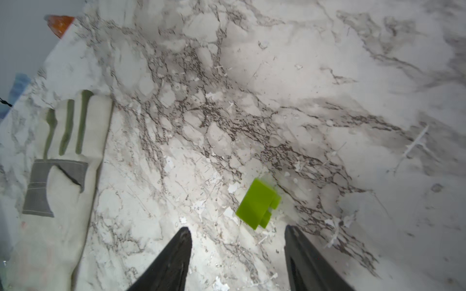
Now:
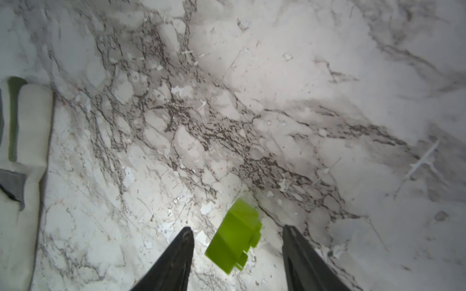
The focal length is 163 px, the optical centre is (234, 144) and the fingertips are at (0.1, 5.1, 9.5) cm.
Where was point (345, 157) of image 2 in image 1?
[350, 142]
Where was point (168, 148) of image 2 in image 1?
[202, 140]
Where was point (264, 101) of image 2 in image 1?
[280, 100]
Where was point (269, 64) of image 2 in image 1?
[283, 73]
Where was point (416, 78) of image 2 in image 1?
[404, 78]
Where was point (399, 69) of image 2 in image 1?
[390, 71]
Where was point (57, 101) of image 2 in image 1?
[115, 107]
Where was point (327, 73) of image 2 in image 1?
[331, 77]
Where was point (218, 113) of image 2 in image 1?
[243, 111]
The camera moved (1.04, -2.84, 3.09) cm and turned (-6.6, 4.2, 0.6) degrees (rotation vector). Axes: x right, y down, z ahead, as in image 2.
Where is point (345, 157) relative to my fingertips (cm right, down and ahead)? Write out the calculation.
Match in image 1: (350, 142)
Lens distortion: small
Without the rotation = (350, 142) rotated by (6.6, -4.2, -0.6) degrees = (334, 123)
Parallax in y = 123 - 157 = -34 px
Pixels from centre = 123 - 144 = -21 px
Depth = (focal length * move down - pixels from centre * move ahead) / parallax = (163 * (-2.84) - (-21) * 3.09) / (-34) = (-462.92 - (-64.89)) / (-34) = -398.03 / (-34) = 11.7 cm
Right of the camera = (x - centre x) * depth / focal length = (345 - 234) * 11.7 / 163 = 8.0 cm
Down from the camera = (y - centre y) * depth / focal length = (157 - 144) * 11.7 / 163 = 0.9 cm
Offset = (right, down, depth) - fingertips = (8.0, 0.9, 11.7) - (0.1, 5.1, 9.5) = (7.9, -4.2, 2.2) cm
Between the fingers? no
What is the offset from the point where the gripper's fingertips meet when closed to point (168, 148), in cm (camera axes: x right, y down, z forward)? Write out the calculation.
Match in image 1: (202, 140)
Lens distortion: small
Without the rotation = (202, 140) rotated by (6.6, -4.2, -0.6) degrees = (189, 121)
Parallax in y = 121 - 148 = -27 px
Pixels from centre = 121 - 144 = -23 px
Depth = (focal length * move down - pixels from centre * move ahead) / parallax = (163 * (-2.84) - (-23) * 3.09) / (-27) = (-462.92 - (-71.07)) / (-27) = -391.85 / (-27) = 14.5 cm
Right of the camera = (x - centre x) * depth / focal length = (168 - 234) * 14.5 / 163 = -5.9 cm
Down from the camera = (y - centre y) * depth / focal length = (148 - 144) * 14.5 / 163 = 0.4 cm
Offset = (right, down, depth) - fingertips = (-5.9, 0.4, 14.5) - (0.1, 5.1, 9.5) = (-6.0, -4.7, 5.0) cm
Between the fingers? no
